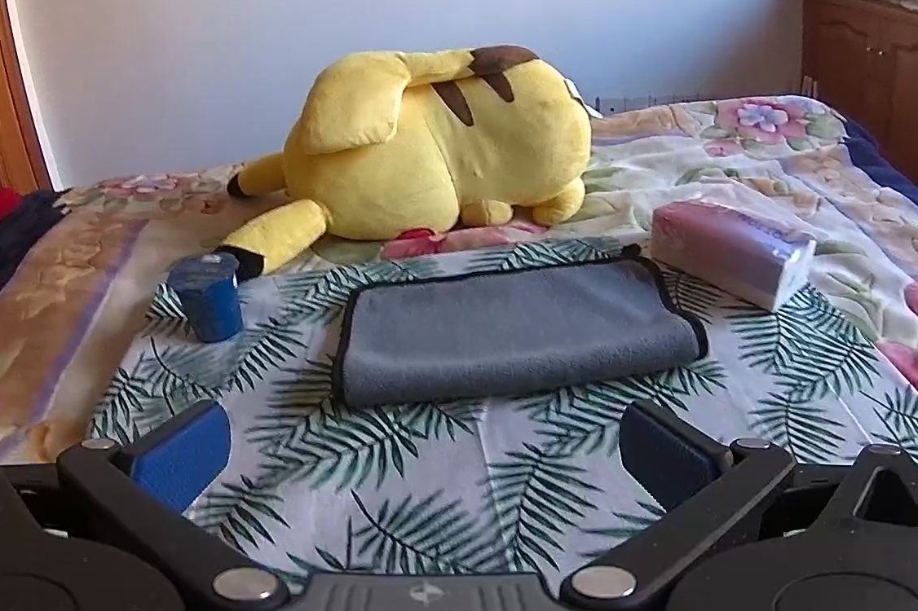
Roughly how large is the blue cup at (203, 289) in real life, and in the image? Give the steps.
Actual size ≈ 8.1 cm
Endpoints: (202, 255), (206, 343)
Size in pixels = √((206 - 202)² + (343 - 255)²) = 88 px
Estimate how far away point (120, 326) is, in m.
0.579
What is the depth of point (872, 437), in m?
0.340
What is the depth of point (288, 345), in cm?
51.9
